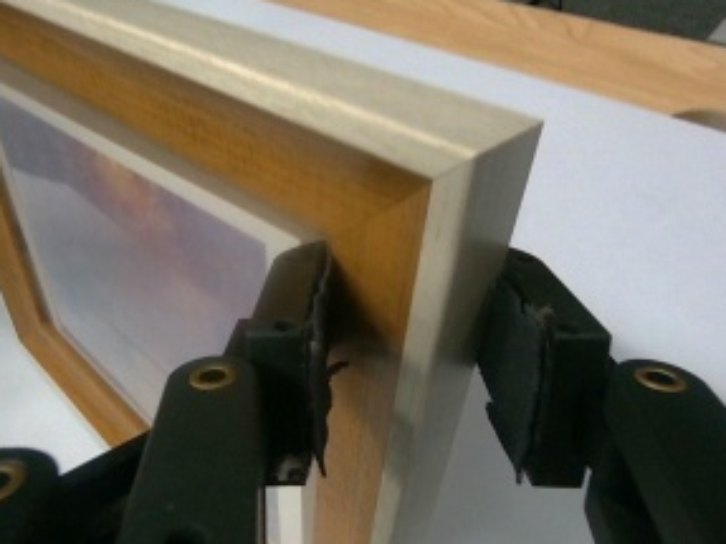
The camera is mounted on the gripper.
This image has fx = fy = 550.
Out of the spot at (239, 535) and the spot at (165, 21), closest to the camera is the spot at (239, 535).
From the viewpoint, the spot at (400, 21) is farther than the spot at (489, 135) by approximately 38 cm.
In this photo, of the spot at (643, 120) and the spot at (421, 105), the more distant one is the spot at (643, 120).
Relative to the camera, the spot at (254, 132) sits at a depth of 10 cm.
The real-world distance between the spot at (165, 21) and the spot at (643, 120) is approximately 28 cm.
